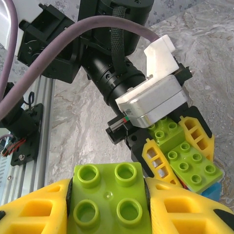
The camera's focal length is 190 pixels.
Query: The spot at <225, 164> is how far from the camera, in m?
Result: I'd say 0.282 m.
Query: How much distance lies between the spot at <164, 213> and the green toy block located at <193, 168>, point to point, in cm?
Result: Looks like 14.0 cm.
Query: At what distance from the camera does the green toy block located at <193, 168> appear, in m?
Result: Close to 0.187 m.
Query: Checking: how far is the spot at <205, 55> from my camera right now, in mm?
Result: The camera is 448 mm from the spot at <205, 55>.
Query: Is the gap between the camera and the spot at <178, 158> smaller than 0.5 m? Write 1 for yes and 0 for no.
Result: 1
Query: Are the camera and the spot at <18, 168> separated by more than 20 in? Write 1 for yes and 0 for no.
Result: 0
